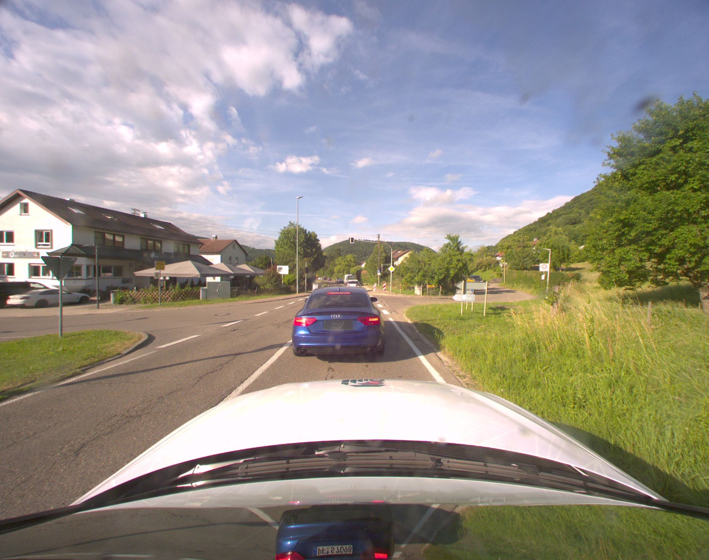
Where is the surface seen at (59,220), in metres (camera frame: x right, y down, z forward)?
(-27.76, -5.29, 24.55)

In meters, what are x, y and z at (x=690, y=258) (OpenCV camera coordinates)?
(12.04, -0.72, 9.66)

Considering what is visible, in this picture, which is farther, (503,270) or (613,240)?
(503,270)

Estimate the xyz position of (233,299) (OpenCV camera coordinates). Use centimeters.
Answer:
(-1026, 172, 2166)

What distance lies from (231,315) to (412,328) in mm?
9206

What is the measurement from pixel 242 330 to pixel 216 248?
47046mm

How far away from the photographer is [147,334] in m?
8.48

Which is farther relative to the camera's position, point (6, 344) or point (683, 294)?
point (683, 294)

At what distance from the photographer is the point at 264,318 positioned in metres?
11.1

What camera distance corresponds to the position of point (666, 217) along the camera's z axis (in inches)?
347

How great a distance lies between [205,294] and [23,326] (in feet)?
35.1

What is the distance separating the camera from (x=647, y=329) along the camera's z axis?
5.83 metres

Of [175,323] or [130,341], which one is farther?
[175,323]

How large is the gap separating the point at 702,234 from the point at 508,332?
7.12 meters

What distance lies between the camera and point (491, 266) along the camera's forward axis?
196 feet

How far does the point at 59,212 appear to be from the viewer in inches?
981

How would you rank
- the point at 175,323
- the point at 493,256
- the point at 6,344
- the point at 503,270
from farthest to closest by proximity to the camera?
the point at 493,256, the point at 503,270, the point at 175,323, the point at 6,344

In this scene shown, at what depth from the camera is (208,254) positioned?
4919 centimetres

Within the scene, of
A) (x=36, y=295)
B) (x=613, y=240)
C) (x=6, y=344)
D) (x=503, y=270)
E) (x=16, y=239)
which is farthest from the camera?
(x=503, y=270)

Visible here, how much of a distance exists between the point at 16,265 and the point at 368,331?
38.7m

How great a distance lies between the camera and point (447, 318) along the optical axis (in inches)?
379

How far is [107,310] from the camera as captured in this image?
18.5 metres

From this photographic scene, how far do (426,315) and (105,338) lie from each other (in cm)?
1035
